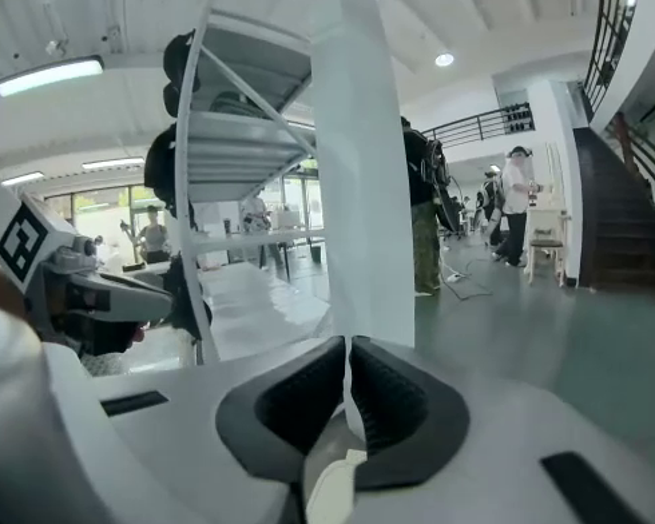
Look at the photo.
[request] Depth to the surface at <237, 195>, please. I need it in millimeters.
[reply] About 1845 mm.
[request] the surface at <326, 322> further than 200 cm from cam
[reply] No.
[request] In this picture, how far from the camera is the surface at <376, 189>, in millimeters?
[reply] About 549 mm.
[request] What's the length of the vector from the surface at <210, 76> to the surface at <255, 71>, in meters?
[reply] About 0.278 m.
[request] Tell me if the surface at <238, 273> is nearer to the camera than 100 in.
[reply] Yes.
